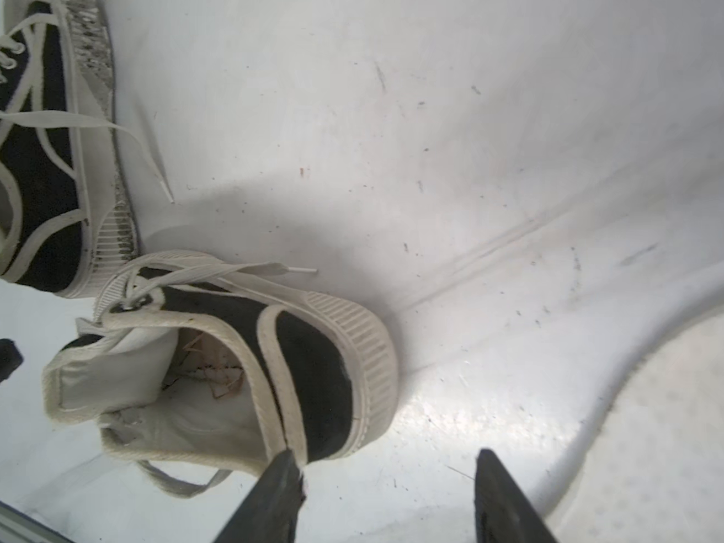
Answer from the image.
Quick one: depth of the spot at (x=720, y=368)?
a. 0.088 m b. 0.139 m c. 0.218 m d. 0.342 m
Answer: b
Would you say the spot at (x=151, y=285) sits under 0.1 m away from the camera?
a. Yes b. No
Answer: b
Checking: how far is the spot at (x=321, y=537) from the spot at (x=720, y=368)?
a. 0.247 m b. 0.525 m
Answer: a
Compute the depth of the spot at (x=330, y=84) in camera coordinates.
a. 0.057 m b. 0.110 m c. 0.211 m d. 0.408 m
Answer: c
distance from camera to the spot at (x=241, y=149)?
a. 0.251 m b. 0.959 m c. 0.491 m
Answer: a
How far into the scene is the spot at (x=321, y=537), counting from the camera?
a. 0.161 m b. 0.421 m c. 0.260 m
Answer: c
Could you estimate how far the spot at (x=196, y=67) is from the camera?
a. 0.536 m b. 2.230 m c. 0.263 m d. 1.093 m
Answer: c
